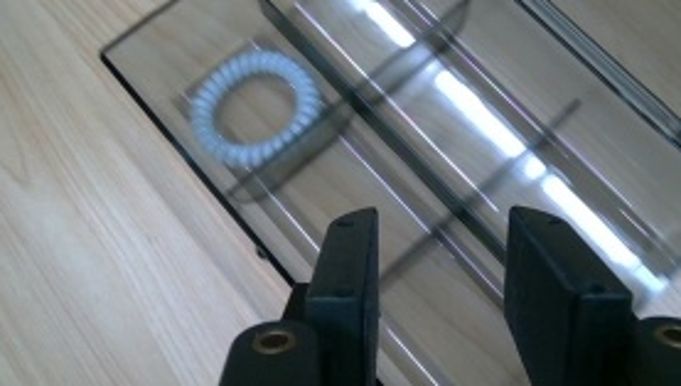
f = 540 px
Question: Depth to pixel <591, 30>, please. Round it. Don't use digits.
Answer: Twenty-two centimetres

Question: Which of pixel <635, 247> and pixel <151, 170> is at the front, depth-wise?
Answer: Pixel <635, 247>

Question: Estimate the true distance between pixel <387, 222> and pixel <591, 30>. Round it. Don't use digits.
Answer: Twelve centimetres

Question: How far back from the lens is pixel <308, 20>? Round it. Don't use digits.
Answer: Twenty-four centimetres

